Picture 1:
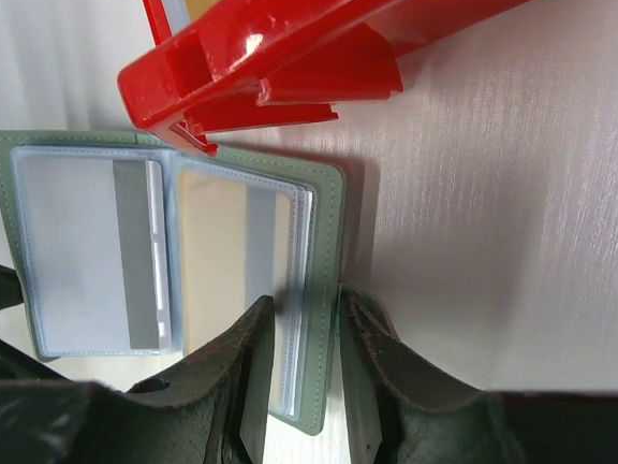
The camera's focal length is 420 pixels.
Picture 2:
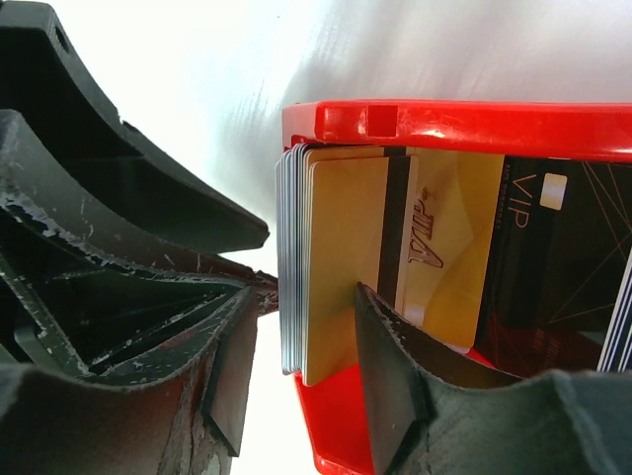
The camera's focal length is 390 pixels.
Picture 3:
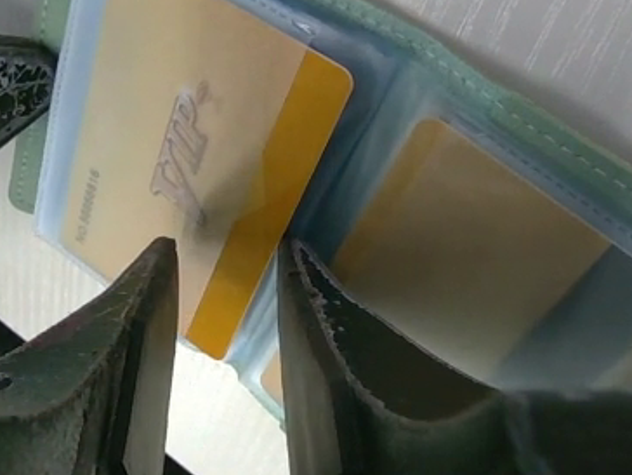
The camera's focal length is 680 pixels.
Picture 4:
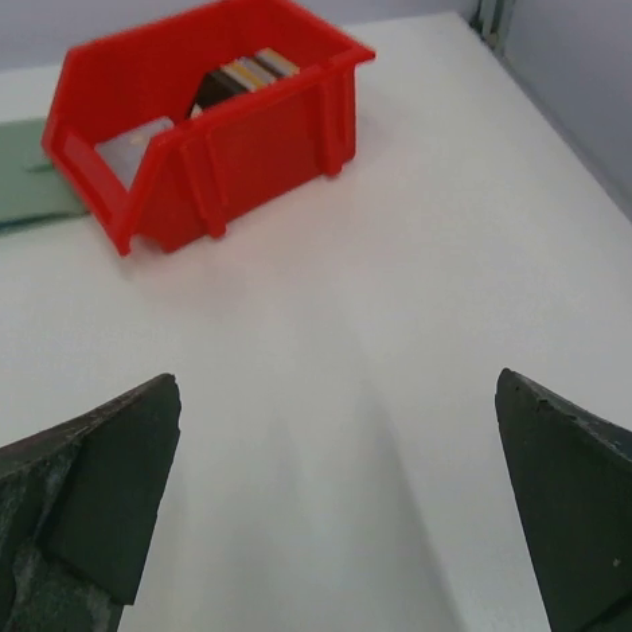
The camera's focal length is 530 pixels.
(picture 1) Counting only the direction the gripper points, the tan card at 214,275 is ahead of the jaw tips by 1.8 cm.
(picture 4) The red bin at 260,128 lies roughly 19.8 cm from the fingertips.
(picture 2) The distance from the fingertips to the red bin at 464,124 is 8.9 cm.
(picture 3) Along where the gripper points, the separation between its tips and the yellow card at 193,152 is 1.4 cm.
